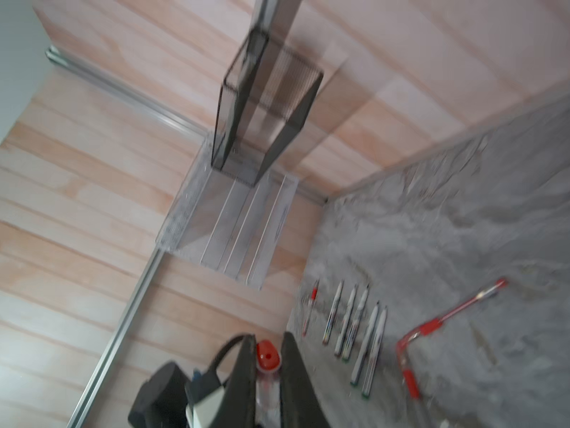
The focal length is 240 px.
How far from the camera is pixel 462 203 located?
37.2 cm

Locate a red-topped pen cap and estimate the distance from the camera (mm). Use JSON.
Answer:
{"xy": [268, 357], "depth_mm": 85}

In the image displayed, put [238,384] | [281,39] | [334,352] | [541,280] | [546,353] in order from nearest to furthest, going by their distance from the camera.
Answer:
[238,384] → [546,353] → [541,280] → [281,39] → [334,352]

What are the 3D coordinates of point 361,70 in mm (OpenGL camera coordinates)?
(130, 234, -423)

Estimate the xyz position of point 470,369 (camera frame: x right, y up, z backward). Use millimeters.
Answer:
(202, -160, -282)

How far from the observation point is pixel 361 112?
49.9 cm

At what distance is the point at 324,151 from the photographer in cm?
66.0

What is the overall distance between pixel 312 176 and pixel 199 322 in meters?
0.554

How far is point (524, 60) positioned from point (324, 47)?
26.7 centimetres

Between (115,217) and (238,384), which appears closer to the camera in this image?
(238,384)

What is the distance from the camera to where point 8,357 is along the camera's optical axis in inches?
21.22

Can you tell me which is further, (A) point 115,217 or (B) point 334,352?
(A) point 115,217

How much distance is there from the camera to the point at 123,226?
0.667 m

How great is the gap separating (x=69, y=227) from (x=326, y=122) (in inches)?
29.10

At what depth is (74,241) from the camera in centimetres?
62.1

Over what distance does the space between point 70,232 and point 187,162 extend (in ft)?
1.229

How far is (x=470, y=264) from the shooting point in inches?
12.85

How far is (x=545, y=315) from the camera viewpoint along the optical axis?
0.815ft
